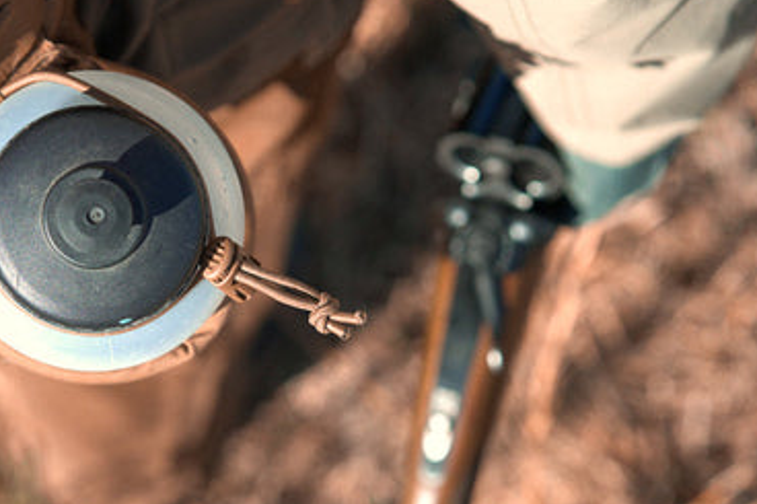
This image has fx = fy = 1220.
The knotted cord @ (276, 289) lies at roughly 14.3 in from the camera.
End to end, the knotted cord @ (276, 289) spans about 2.0 in.
